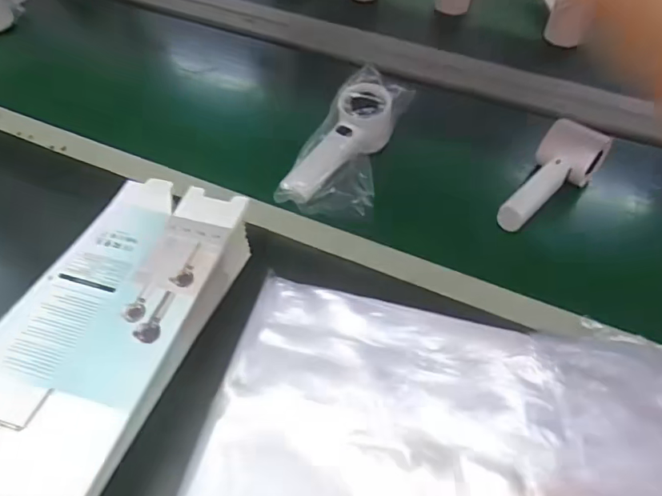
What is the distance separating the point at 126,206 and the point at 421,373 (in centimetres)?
27.6

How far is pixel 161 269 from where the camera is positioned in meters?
0.380

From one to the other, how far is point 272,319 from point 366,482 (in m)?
0.141

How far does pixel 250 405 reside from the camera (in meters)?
0.334

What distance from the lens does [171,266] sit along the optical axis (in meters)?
0.382

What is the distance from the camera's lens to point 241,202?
416 millimetres

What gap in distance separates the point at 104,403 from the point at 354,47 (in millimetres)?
566

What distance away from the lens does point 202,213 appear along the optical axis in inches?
16.29

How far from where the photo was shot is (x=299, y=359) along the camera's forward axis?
0.363 metres

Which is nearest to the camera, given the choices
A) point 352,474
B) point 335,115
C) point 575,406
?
point 352,474

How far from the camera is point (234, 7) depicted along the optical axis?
0.773m

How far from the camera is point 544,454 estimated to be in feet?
1.054

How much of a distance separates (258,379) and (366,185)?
0.240 m

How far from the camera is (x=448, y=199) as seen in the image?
0.527 meters

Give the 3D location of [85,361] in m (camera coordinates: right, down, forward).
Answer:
(-0.167, 0.077, 0.334)

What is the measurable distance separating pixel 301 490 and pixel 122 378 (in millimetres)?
136

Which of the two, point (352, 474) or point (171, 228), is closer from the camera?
point (352, 474)

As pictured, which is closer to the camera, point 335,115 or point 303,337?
point 303,337

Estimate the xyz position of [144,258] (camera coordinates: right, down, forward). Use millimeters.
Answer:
(-147, 8, 387)

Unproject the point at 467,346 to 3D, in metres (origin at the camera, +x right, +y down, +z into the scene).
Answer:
(0.105, 0.075, 0.377)

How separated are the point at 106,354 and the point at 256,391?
4.14 inches

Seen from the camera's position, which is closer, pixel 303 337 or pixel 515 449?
pixel 515 449

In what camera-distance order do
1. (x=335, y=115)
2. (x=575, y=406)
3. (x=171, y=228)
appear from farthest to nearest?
(x=335, y=115) > (x=171, y=228) > (x=575, y=406)
